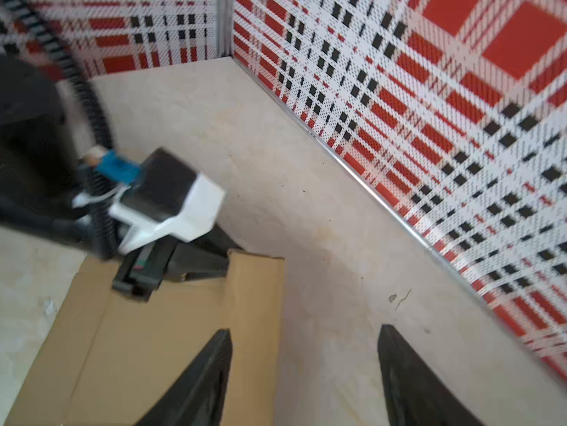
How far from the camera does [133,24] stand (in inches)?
22.90

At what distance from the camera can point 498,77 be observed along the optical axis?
13.28 inches

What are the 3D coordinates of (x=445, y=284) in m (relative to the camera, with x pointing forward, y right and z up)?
(0.474, 0.340, -0.140)

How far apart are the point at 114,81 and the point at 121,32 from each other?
0.122 m

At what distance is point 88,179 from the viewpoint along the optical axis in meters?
0.147

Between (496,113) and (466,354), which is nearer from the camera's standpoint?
(496,113)

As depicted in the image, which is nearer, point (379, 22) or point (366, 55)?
point (379, 22)

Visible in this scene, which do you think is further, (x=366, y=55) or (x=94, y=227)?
(x=366, y=55)

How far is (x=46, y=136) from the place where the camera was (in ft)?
0.494

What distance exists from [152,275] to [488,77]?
0.511 metres

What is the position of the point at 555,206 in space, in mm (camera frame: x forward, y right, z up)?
(355, 449, 10)

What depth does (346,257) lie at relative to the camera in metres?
0.455

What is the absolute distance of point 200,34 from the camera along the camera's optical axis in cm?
69.0

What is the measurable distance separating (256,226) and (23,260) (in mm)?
311

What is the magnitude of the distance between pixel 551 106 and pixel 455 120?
0.124 metres

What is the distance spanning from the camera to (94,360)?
239mm

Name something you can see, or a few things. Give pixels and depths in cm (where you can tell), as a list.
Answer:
- plaid wall [474, 147]: 40.5 cm
- paper box [164, 332]

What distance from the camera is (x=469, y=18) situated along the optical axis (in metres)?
0.331
